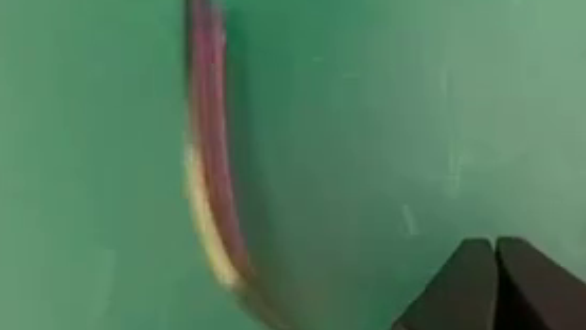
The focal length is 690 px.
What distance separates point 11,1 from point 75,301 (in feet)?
0.175

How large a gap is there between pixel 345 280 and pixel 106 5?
6.3 centimetres

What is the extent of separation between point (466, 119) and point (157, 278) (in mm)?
56

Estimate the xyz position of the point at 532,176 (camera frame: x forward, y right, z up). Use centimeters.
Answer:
(10.8, 3.9, -0.2)

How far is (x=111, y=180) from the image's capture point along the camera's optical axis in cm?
12.1

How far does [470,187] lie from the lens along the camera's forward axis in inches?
4.31

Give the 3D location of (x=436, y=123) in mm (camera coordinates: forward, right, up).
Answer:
(112, 24, 7)

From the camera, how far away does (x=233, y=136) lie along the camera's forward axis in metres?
0.119

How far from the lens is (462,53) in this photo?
113 millimetres

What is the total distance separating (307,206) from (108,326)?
0.036 metres

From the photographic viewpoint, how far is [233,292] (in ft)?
0.374

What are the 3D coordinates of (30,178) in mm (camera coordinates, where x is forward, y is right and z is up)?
(123, -42, -2)

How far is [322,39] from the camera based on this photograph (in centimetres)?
11.8

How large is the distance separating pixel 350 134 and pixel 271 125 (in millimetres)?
13

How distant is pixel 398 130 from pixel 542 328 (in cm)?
4.8

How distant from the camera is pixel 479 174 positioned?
11.0cm

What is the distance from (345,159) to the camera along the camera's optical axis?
11.4cm

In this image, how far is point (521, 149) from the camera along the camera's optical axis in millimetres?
109
